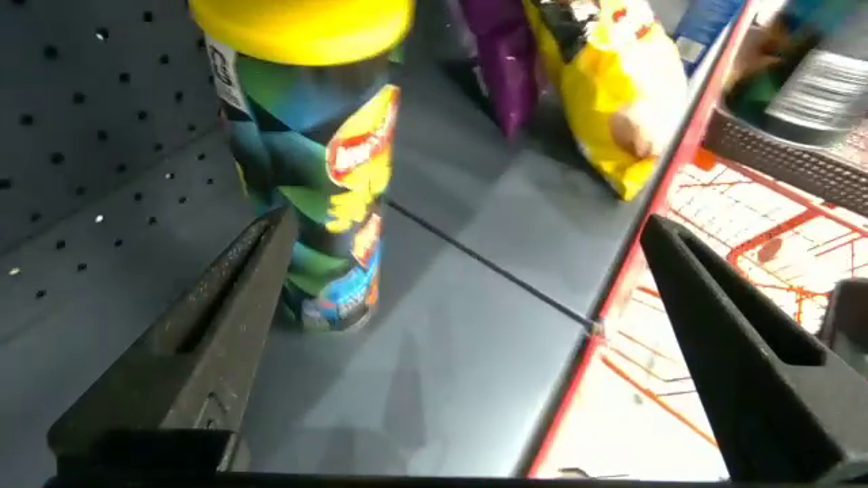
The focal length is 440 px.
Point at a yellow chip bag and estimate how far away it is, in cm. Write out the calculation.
Location: (606, 48)
Endpoints: (563, 105), (678, 57)
Size in the image = sqrt((678 - 563)**2 + (105 - 57)**2) = 125 px
Physical size ~ 10.8 cm
Distance from the camera = focal length * physical size / size in the image = 440 * 10.8 / 125 = 38.0 cm
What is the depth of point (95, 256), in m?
0.268
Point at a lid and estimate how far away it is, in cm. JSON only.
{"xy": [308, 33], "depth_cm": 12.0}
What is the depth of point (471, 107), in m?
0.436
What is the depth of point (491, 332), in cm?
30.2
